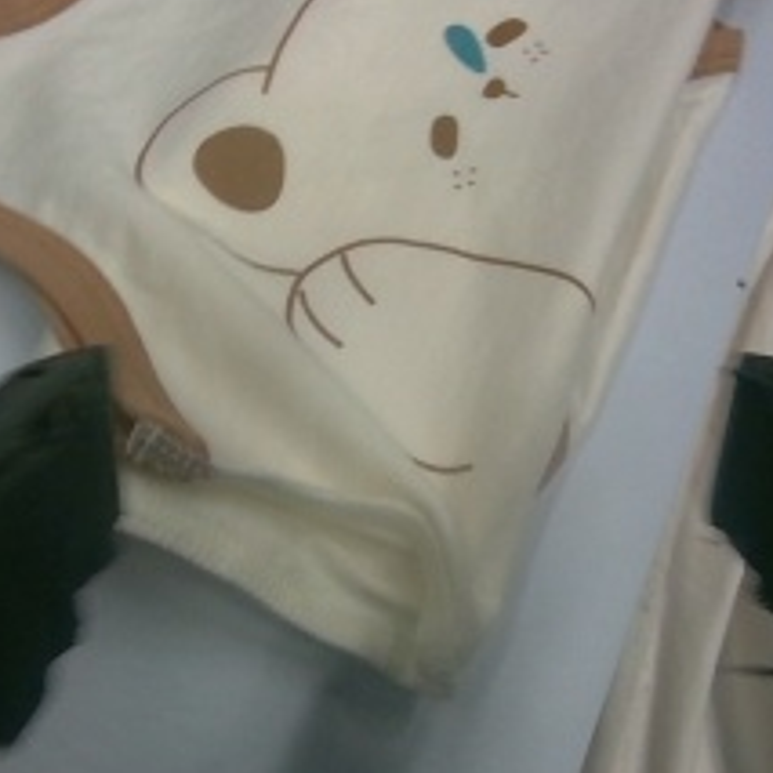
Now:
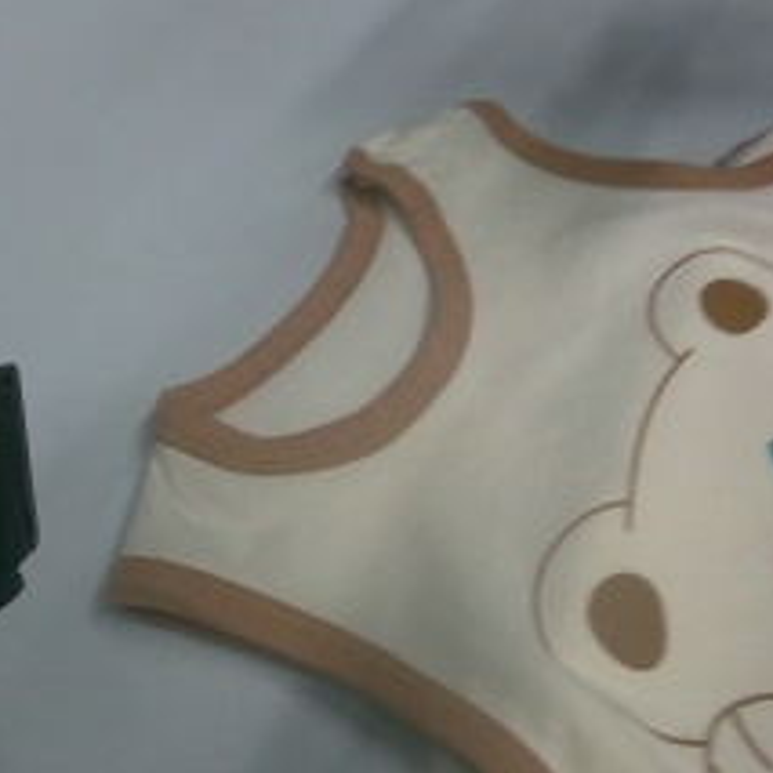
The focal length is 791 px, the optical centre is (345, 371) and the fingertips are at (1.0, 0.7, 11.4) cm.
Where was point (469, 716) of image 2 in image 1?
[30, 231]
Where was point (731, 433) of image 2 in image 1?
[404, 16]
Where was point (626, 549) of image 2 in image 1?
[256, 107]
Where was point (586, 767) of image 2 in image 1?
[142, 271]
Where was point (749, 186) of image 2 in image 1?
out of view
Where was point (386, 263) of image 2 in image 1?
out of view
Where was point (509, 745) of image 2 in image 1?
[64, 252]
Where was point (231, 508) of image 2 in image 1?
out of view
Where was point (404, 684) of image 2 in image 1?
out of view
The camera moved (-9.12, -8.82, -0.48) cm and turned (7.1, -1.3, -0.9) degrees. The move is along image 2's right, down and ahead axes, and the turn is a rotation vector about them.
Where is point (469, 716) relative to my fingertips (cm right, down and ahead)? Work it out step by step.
Match in image 1: (30, 231)
Lens distortion: small
Without the rotation = (30, 231) rotated by (-7.1, 1.3, 0.9) degrees = (56, 327)
Shift in x = 56 - 469 = -413 px
Pixels from centre = 56 - 345 = -289 px
Depth = (focal length × move right - pixels from centre × move ahead) / shift = (791 × (-9.12) - (-289) × (-0.48)) / (-413) = (-7213.92 - 138.72) / (-413) = -7352.64 / (-413) = 17.8 cm
Right of the camera = (x - centre x) × depth / focal length = (469 - 345) × 17.8 / 791 = 2.8 cm
Down from the camera = (y - centre y) × depth / focal length = (716 - 371) × 17.8 / 791 = 7.8 cm
Offset = (right, down, depth) - fingertips = (2.8, 7.8, 17.8) - (1.0, 0.7, 11.4) = (1.8, 7.1, 6.4) cm
Between the fingers? no
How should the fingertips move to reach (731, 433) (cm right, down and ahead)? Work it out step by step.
Match in image 1: (404, 16)
Lens distortion: small
Without the rotation = (404, 16) rotated by (-7.1, 1.3, 0.9) degrees = (424, 129)
Shift in x = 424 - 731 = -307 px
Pixels from centre = 424 - 345 = 79 px
Depth = (focal length × move right - pixels from centre × move ahead) / shift = (791 × (-9.12) - 79 × (-0.48)) / (-307) = (-7213.92 - (-37.92)) / (-307) = -7176 / (-307) = 23.4 cm
Right of the camera = (x - centre x) × depth / focal length = (731 - 345) × 23.4 / 791 = 11.4 cm
Down from the camera = (y - centre y) × depth / focal length = (433 - 371) × 23.4 / 791 = 1.8 cm
Offset = (right, down, depth) - fingertips = (11.4, 1.8, 23.4) - (1.0, 0.7, 11.4) = (10.4, 1.1, 12.0) cm
Between the fingers? no
